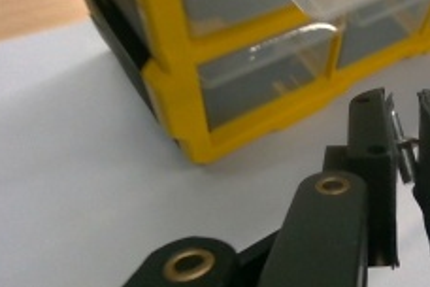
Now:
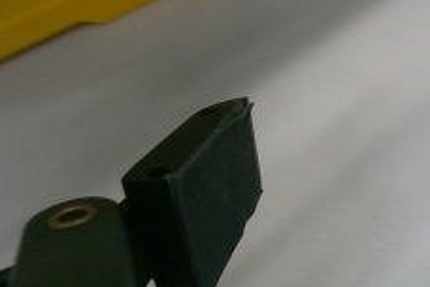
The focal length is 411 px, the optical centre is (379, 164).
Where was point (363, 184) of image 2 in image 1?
[424, 235]
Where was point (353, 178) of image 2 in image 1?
[418, 231]
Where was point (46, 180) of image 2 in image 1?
[256, 217]
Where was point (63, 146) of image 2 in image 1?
[263, 199]
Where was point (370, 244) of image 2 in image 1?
[428, 270]
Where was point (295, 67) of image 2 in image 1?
hidden
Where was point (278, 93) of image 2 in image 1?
hidden
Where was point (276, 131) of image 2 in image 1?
hidden
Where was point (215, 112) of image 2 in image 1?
on the gripper
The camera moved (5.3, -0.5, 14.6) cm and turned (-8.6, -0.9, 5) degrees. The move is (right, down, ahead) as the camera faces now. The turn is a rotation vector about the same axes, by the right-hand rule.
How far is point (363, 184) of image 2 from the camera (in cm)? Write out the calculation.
Same point in image 1: (424, 235)
Lens distortion: small
Corrected for the turn = (424, 235) rotated by (8.6, 0.9, -5) degrees = (433, 168)
Disparity in x = 433 - 363 = 70 px
Pixels from centre = 433 - 379 = 54 px
Depth = (focal length * move right - pixels from centre * move ahead) / disparity = (411 * 5.3 - 54 * 14.6) / 70 = (2178.3 - 788.4) / 70 = 1389.9 / 70 = 19.9 cm
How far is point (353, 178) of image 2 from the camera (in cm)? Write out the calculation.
Same point in image 1: (418, 231)
Lens distortion: small
Corrected for the turn = (418, 231) rotated by (8.6, 0.9, -5) degrees = (427, 165)
Disparity in x = 427 - 353 = 74 px
Pixels from centre = 427 - 379 = 48 px
Depth = (focal length * move right - pixels from centre * move ahead) / disparity = (411 * 5.3 - 48 * 14.6) / 74 = (2178.3 - 700.8) / 74 = 1477.5 / 74 = 20.0 cm
